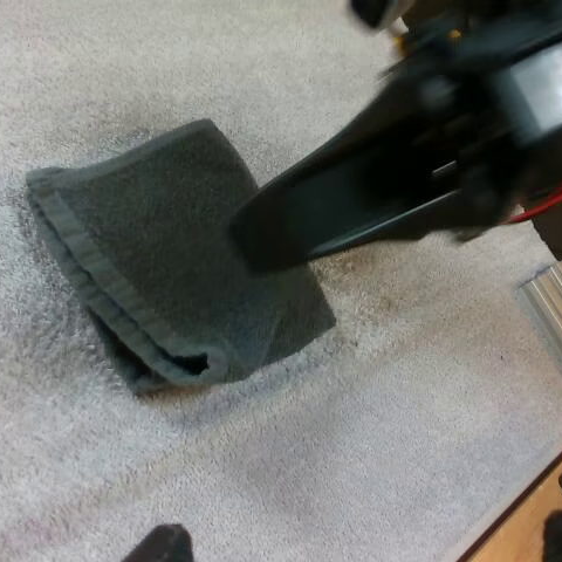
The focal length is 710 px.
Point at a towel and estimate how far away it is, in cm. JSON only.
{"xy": [172, 251], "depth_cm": 39.6}
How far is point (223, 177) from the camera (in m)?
0.439
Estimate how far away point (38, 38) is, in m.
0.420
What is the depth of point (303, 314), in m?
0.433
